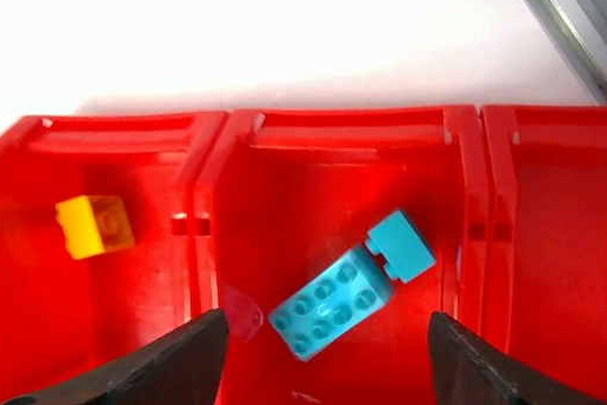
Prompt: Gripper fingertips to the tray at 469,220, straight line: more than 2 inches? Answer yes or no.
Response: Yes.

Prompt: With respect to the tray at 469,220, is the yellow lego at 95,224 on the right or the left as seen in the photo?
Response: Left.

